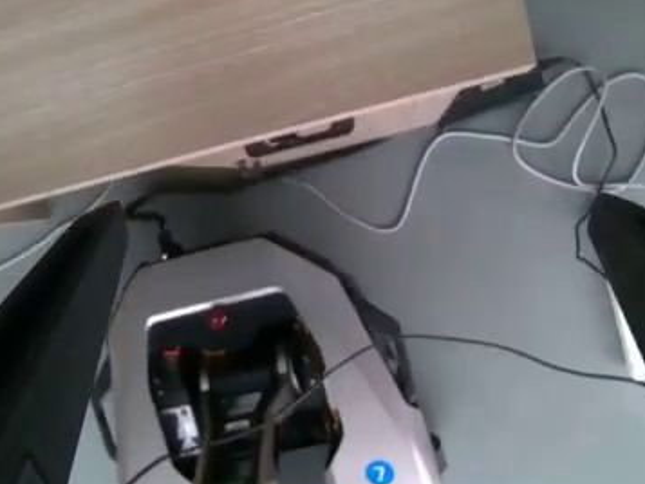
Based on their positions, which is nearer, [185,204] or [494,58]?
[494,58]

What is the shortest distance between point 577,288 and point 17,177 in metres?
1.031

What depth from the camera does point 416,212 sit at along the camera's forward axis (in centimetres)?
119.5

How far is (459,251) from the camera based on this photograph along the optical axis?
1.189 metres

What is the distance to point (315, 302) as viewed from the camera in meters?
0.978

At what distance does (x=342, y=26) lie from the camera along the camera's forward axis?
45.7 cm

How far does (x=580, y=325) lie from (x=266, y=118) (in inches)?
36.93

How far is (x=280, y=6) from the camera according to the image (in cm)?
45.8

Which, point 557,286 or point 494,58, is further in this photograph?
point 557,286

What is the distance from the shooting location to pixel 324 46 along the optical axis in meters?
0.460

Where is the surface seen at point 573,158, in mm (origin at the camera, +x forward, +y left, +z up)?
(1160, -487, 164)

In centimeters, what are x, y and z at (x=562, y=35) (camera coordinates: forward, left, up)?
(115.3, -46.3, 40.0)

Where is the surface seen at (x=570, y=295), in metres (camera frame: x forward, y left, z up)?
(1.175, -0.488, -0.105)

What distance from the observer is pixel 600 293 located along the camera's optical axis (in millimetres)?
1167

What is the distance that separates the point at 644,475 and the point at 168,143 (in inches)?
46.44

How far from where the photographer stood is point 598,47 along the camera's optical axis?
114.9 cm

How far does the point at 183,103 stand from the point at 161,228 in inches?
29.92

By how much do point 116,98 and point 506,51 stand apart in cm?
30.9

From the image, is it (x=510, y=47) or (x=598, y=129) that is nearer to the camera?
(x=510, y=47)

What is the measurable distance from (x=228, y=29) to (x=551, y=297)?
0.931 meters

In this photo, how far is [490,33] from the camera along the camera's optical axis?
1.485 feet
